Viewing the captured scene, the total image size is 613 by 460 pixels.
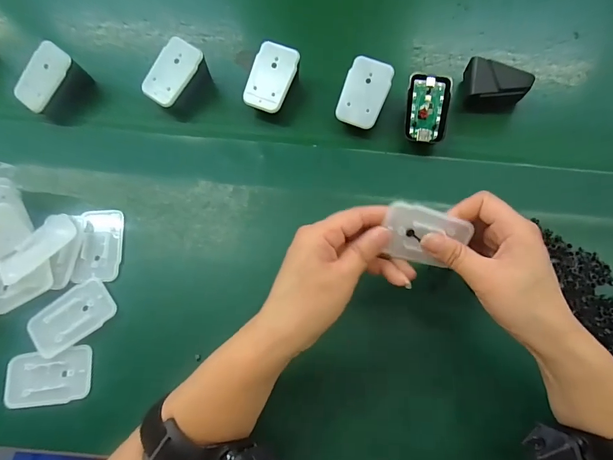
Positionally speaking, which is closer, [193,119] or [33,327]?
[33,327]

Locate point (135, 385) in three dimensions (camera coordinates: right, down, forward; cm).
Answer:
(-14.3, 13.2, 33.5)

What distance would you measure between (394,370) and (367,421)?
52 mm

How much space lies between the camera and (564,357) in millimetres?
225

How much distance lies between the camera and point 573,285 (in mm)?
326

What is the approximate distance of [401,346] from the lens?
1.134ft

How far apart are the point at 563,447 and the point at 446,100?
30.7cm

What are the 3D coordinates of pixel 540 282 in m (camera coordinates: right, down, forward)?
(0.153, 0.034, 0.230)

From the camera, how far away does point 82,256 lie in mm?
365

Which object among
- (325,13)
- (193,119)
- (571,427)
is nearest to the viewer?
(571,427)

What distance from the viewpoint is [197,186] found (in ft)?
1.259

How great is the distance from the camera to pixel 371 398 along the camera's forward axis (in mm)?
345

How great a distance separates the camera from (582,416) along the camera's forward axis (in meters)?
0.230

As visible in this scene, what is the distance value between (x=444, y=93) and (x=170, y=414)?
365 millimetres

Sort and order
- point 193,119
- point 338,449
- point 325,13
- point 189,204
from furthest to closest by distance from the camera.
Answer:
point 325,13, point 193,119, point 189,204, point 338,449

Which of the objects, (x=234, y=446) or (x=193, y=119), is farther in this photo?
(x=193, y=119)

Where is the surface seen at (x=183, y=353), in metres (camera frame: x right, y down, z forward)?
(-0.106, 0.108, 0.340)

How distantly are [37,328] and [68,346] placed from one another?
0.102 feet

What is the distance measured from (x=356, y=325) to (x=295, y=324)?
13.5cm

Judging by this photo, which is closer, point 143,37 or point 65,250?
point 65,250

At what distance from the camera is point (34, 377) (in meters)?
0.337

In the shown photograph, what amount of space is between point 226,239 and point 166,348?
109 millimetres

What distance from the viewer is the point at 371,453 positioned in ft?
1.097
